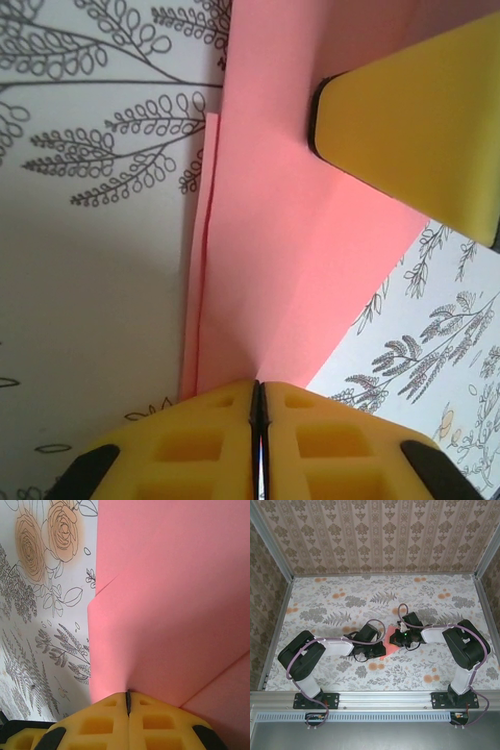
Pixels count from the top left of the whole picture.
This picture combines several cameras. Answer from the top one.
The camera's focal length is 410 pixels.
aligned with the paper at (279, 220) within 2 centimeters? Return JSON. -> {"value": false}
